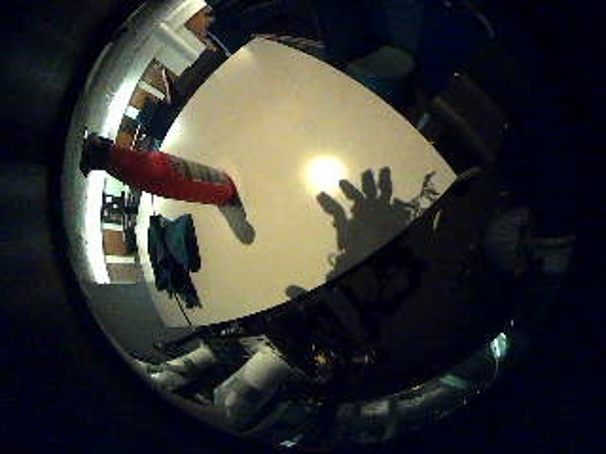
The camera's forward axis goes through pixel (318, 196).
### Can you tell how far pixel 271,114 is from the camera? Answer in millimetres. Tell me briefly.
Approximately 246 mm.

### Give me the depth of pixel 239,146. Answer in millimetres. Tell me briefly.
Close to 253 mm.

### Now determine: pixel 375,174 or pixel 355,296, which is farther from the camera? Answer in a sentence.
The more distant is pixel 355,296.

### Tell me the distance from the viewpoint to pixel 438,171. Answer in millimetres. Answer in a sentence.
It's 162 mm away.

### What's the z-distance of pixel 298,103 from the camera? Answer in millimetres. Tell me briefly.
Maybe 235 mm.

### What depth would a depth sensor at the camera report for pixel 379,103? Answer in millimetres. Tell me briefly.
About 198 mm from the camera.

